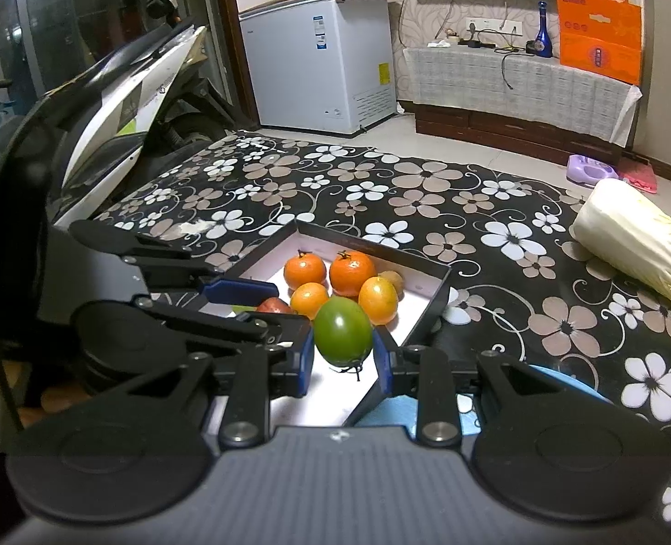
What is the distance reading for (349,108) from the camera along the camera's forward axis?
1749 mm

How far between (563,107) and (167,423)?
5.708ft

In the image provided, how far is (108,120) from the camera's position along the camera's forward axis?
86.1 cm

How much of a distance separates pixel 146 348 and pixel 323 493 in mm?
97

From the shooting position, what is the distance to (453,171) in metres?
0.476

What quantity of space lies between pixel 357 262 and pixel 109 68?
3.811 feet

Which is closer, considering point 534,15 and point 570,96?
point 570,96

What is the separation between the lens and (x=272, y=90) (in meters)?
1.979

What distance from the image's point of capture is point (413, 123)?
1969mm

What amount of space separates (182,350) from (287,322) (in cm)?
8.1

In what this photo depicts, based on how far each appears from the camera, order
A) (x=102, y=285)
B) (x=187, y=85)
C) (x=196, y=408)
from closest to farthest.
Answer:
1. (x=196, y=408)
2. (x=102, y=285)
3. (x=187, y=85)

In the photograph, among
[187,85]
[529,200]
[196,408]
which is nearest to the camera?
[196,408]

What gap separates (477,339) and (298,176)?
0.383 metres

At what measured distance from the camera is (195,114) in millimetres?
1289

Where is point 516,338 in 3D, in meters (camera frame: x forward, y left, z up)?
(0.252, -0.150, -0.057)

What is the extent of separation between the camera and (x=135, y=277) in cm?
14.9

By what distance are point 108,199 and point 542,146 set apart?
189.1 centimetres

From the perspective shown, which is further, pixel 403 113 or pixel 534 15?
pixel 403 113

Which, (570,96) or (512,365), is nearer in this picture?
(512,365)

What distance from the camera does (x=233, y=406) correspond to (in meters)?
0.066

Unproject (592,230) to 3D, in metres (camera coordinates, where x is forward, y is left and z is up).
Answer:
(0.271, -0.260, 0.038)

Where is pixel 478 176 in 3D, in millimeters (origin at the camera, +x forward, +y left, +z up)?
(457, -211, 139)

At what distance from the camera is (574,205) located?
376 millimetres
